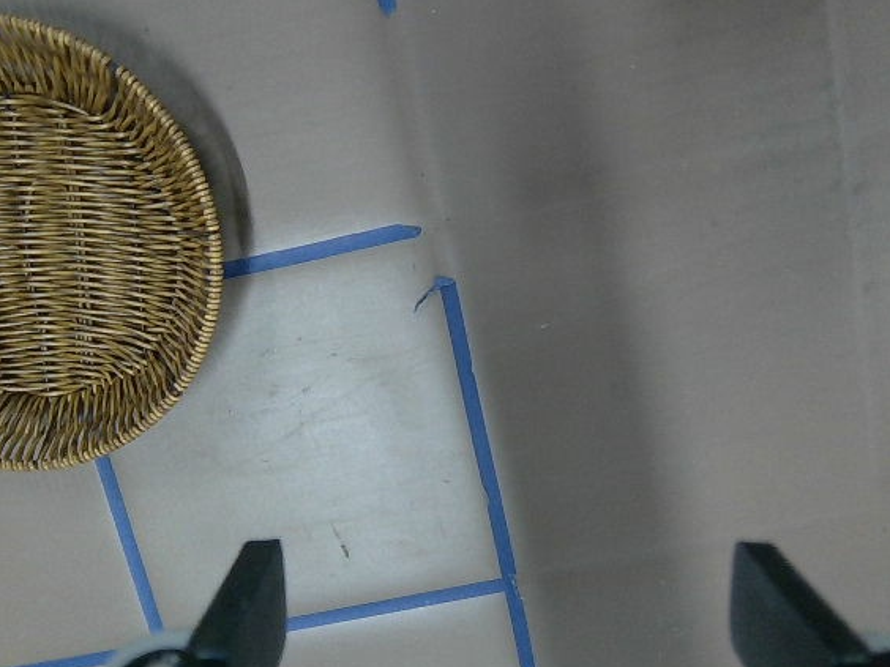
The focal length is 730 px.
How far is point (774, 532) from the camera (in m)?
0.457
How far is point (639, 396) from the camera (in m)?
0.441
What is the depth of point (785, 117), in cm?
40.9
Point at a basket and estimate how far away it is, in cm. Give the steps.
Pixel: (65, 180)
Edges: (72, 37), (72, 464)
Size in the image = 464 - 37 = 427 px
Actual size ~ 22.8 cm
Depth = focal length * actual size / size in the image = 730 * 22.8 / 427 = 39.0 cm
